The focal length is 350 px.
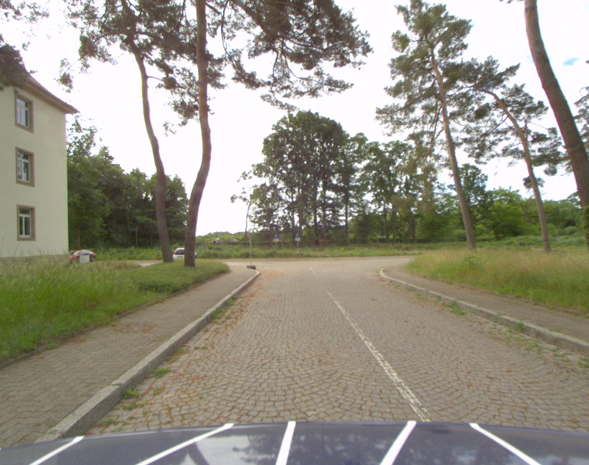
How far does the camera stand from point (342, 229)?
2801 inches

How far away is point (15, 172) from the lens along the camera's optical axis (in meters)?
21.6

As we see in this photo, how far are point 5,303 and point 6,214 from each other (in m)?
19.7

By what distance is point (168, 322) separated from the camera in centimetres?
746

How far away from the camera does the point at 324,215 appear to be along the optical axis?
71.8m

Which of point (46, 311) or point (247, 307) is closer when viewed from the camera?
point (46, 311)

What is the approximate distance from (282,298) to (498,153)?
2867 cm

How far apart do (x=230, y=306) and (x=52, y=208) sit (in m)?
21.4

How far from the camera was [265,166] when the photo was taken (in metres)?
72.5

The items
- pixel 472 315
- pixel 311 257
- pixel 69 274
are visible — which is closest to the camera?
pixel 69 274

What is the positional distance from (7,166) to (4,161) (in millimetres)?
331

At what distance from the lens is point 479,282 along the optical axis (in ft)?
37.4

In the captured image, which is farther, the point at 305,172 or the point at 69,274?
the point at 305,172

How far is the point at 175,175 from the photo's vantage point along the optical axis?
229 ft

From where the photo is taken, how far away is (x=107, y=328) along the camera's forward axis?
6.61 metres

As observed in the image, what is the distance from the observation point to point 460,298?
10211 mm

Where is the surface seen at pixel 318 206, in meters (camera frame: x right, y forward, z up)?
(4.72, 70.62, 5.10)

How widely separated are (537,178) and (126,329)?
30707 mm

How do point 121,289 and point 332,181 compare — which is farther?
point 332,181

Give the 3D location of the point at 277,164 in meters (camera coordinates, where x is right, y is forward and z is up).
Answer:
(-3.45, 74.76, 14.10)

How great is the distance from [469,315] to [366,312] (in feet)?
7.69

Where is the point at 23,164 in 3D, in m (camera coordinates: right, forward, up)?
(-17.09, 22.39, 4.23)

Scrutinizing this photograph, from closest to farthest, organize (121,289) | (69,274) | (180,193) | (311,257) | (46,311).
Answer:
1. (46,311)
2. (69,274)
3. (121,289)
4. (311,257)
5. (180,193)
